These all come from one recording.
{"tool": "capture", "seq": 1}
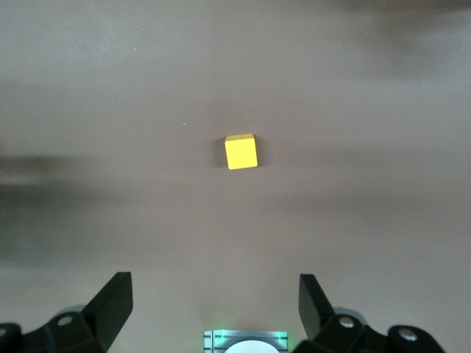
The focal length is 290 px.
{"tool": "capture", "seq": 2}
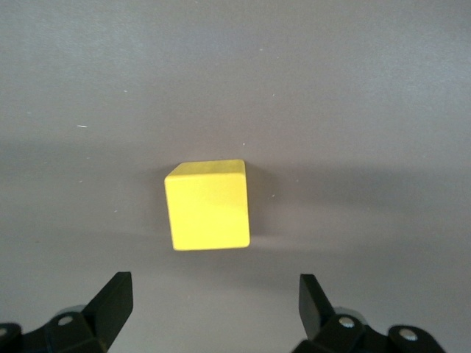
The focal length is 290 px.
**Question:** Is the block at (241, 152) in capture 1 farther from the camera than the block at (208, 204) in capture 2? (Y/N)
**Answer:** Y

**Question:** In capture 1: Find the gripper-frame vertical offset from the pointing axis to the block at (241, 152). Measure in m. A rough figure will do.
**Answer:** up by 0.06

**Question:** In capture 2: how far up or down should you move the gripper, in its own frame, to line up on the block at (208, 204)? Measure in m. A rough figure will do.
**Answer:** up by 0.04

